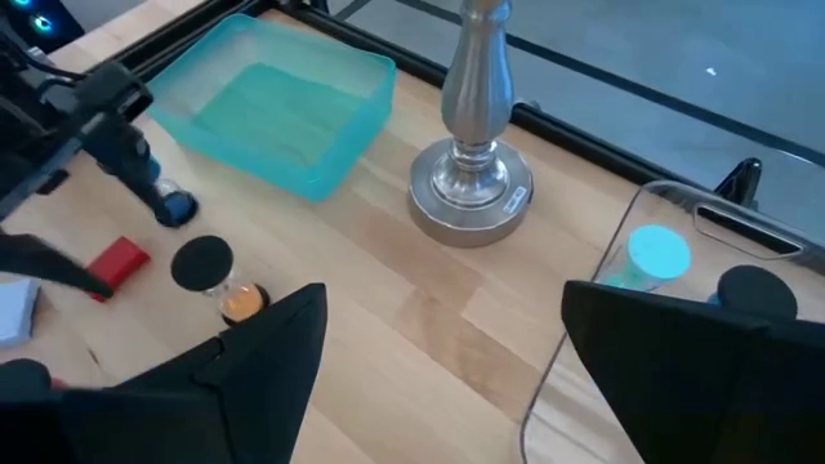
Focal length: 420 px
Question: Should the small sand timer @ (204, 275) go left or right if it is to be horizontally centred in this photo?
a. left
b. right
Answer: b

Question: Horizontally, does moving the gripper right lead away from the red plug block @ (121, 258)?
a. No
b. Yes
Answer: b

